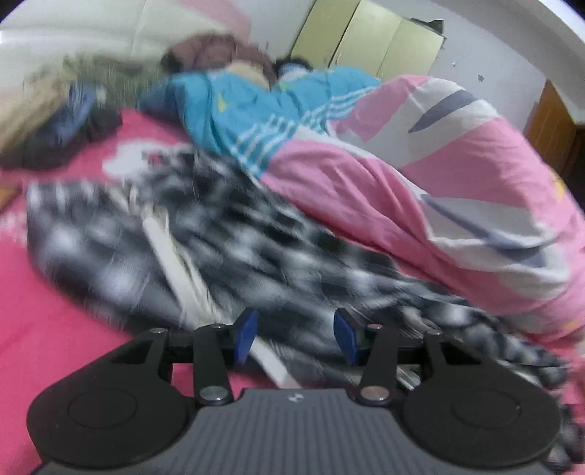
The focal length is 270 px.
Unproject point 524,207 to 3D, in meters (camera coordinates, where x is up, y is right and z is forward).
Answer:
(0.064, 0.351, 0.302)

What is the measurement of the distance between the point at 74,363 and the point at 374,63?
7.128 feet

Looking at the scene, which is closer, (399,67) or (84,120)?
(84,120)

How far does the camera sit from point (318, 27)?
1575 millimetres

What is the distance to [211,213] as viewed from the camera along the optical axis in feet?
0.93

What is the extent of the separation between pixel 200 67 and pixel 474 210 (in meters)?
0.89

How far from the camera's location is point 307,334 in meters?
0.20

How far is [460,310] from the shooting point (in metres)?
0.23

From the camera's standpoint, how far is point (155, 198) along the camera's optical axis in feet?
0.83

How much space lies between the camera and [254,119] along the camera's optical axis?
0.48 m

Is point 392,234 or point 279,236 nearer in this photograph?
point 279,236

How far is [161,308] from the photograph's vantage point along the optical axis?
152mm

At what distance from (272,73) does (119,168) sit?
109.9 cm

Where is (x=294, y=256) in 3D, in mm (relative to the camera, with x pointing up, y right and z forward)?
(-7, 0, 283)

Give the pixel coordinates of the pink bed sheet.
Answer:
(55, 329)

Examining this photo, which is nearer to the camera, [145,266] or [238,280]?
[145,266]

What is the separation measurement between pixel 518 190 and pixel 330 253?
315 mm

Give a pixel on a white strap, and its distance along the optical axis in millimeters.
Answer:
(172, 263), 172 millimeters

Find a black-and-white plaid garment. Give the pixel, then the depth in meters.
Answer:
(234, 249), 0.256 meters

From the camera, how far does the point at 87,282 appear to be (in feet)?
0.46
